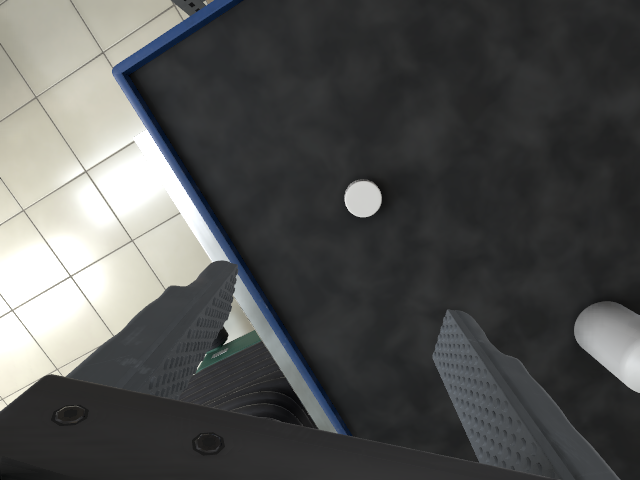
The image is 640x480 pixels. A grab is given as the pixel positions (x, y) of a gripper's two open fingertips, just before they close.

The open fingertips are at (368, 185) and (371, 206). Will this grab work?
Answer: No

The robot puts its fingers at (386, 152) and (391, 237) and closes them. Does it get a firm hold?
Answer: No

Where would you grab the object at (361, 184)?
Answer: [[335, 209], [389, 184]]

